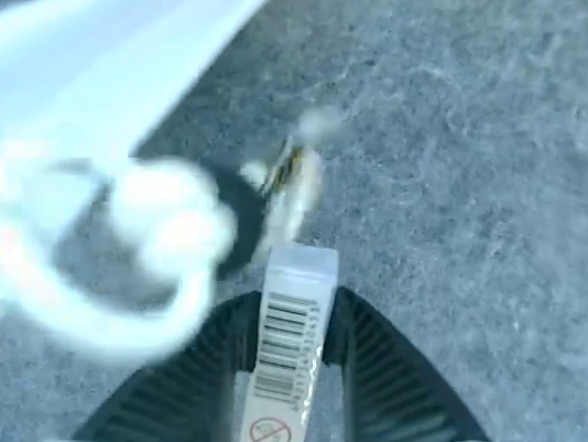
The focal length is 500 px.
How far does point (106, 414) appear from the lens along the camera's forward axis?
0.279ft

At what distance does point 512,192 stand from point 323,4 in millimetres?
103

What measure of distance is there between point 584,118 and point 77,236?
22.2cm

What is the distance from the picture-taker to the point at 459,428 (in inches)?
3.25

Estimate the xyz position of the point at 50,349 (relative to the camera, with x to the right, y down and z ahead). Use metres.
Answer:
(-0.122, 0.065, 0.258)

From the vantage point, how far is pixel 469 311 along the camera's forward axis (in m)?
0.20

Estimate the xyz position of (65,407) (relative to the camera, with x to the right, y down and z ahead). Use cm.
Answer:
(-11.7, 9.5, 26.3)

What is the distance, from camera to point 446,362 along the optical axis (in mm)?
206

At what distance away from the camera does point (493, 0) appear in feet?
0.58

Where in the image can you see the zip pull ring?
[118, 245]

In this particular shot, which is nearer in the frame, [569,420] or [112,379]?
[569,420]

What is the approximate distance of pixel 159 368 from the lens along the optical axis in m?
0.10

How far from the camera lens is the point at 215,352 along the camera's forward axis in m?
0.10

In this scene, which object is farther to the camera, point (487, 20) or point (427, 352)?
point (427, 352)

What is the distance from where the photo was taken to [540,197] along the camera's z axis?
7.25 inches

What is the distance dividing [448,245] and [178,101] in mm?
128

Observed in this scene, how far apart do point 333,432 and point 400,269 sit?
8.2 centimetres

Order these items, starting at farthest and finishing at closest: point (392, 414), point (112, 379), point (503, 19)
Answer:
point (112, 379), point (503, 19), point (392, 414)
